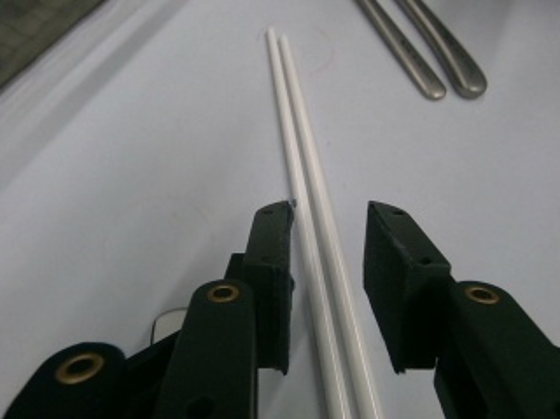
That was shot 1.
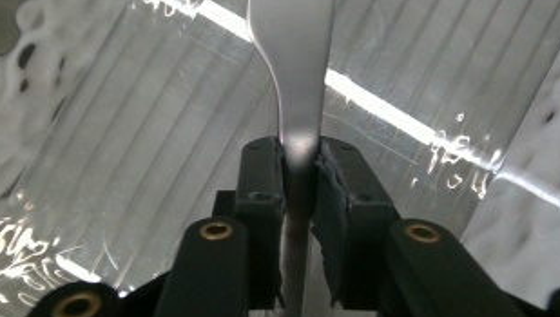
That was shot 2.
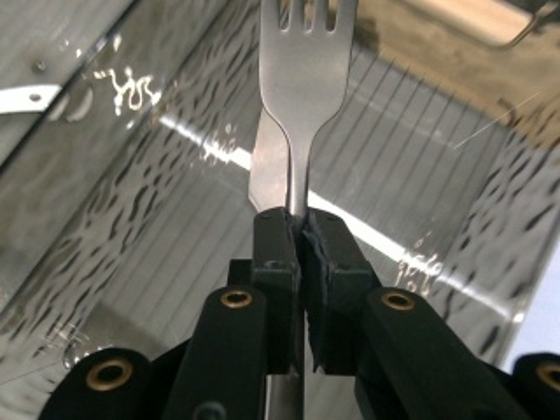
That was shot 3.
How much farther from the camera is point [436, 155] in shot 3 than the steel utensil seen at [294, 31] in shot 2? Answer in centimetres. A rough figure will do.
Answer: 14 cm
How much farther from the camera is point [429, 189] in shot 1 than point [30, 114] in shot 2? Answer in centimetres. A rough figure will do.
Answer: 3 cm
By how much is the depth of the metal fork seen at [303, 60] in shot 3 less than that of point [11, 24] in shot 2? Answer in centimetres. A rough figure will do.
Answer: 4 cm
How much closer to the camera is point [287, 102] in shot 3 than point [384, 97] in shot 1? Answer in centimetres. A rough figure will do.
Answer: 9 cm
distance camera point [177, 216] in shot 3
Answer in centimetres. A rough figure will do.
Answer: 21 cm
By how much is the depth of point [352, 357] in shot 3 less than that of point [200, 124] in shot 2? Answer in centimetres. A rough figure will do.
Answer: 6 cm
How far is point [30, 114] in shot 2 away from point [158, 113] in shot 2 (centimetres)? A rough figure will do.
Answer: 5 cm
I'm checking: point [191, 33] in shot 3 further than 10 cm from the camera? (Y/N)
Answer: Y
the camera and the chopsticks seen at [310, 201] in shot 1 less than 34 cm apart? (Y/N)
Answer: Y
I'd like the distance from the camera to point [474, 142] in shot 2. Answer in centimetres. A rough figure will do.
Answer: 15 cm
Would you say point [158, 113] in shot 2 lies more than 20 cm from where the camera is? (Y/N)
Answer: N
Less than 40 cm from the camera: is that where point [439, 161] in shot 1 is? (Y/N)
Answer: Y
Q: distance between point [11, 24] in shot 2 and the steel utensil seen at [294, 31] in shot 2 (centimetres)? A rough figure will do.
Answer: 12 cm
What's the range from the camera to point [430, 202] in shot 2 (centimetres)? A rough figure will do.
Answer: 15 cm
